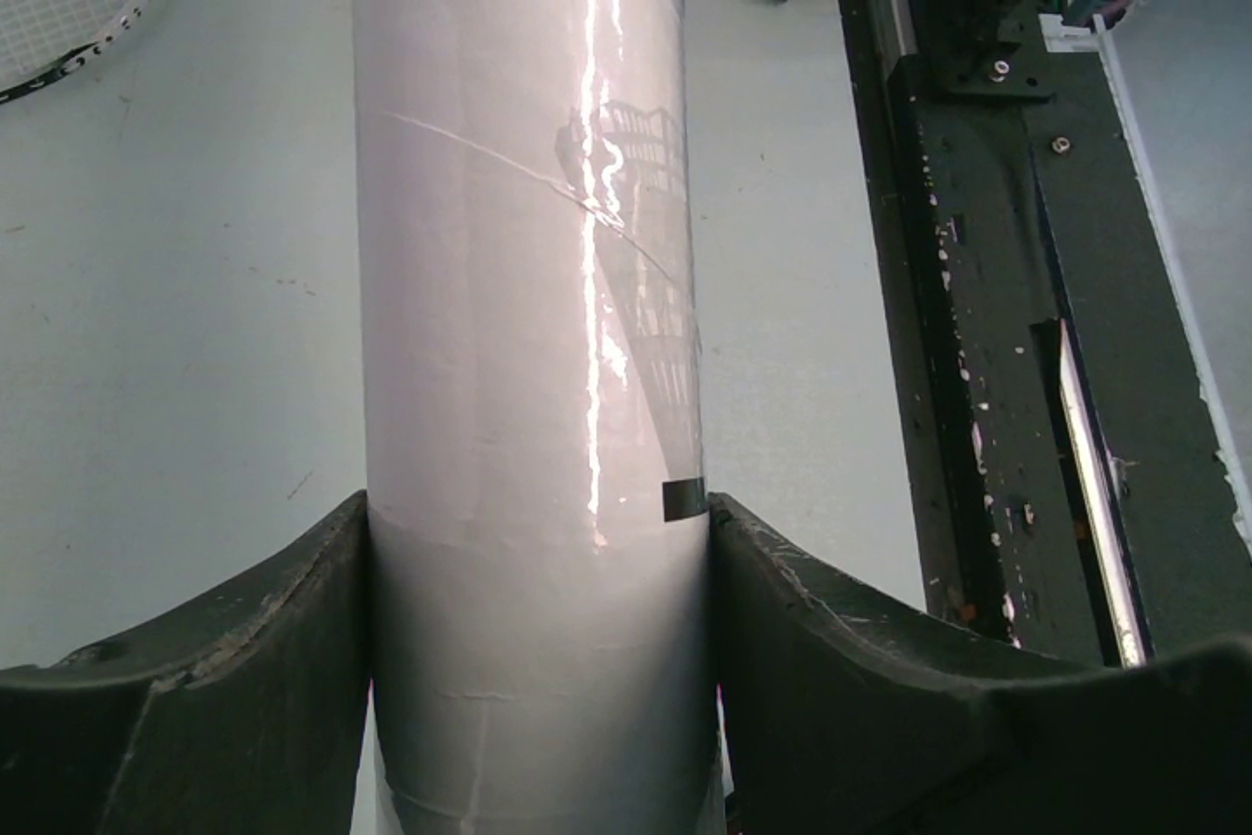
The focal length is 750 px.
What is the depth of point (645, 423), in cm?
11.2
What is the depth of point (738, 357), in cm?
36.0
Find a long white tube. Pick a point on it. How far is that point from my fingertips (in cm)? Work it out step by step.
Where the fingertips would meet: at (547, 509), depth ≈ 14.9 cm
Long white tube: at (522, 209), depth ≈ 10.8 cm
Ahead = object depth − fingertip depth = 10.8 − 14.9 = -4.1 cm
Right of the fingertips ≈ -0.3 cm
Down from the fingertips ≈ -4.8 cm
Straight-line distance = √(ahead² + right² + down²) = √((-4.1)² + (-0.3)² + (-4.8)²) = 6.3 cm
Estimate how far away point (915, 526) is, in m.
0.34
